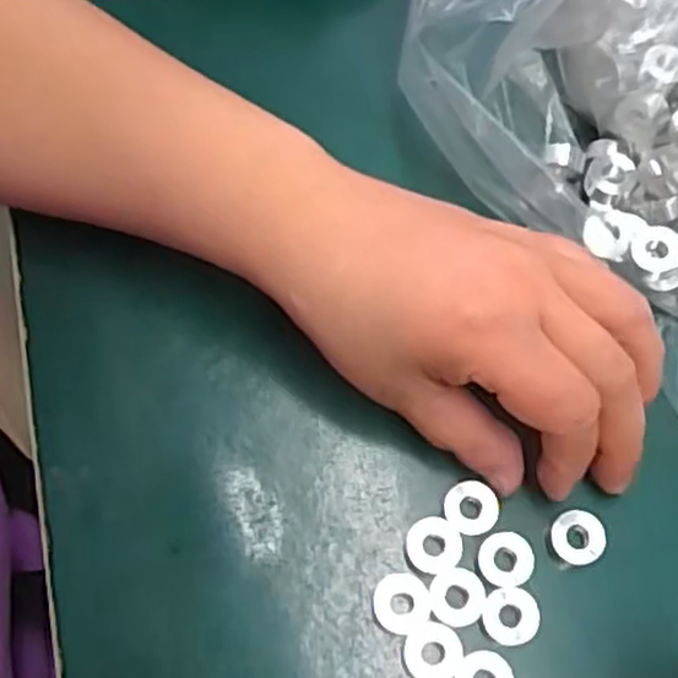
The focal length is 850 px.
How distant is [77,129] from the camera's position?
283 mm

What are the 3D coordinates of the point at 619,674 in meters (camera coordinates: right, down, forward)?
(0.091, 0.109, 0.265)

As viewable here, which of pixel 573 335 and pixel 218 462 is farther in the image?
pixel 218 462

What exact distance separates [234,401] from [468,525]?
0.299ft

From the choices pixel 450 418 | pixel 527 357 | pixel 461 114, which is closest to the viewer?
pixel 527 357

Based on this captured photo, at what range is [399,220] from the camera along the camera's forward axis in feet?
0.85

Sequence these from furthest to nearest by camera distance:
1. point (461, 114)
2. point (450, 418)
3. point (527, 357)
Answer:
point (461, 114), point (450, 418), point (527, 357)

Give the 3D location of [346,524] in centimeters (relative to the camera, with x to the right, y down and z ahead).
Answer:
(0.3, 6.3, 28.5)

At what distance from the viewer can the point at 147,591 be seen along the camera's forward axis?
277 millimetres

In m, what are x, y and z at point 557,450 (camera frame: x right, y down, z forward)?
(0.067, 0.034, 0.256)

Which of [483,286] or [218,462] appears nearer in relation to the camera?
[483,286]

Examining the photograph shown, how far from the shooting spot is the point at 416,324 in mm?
246

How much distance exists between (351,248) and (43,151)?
0.11m

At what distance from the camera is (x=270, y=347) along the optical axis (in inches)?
12.11

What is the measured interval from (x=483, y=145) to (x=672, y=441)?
0.418ft

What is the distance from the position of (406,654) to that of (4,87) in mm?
225

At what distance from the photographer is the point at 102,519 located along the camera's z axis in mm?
285

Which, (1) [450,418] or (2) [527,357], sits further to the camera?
(1) [450,418]

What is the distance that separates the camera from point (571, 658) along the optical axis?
0.27 metres

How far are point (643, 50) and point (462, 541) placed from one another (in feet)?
0.61

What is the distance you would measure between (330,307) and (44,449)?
11.4 cm

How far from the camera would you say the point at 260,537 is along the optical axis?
28.2cm

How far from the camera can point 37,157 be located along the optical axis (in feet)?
0.96
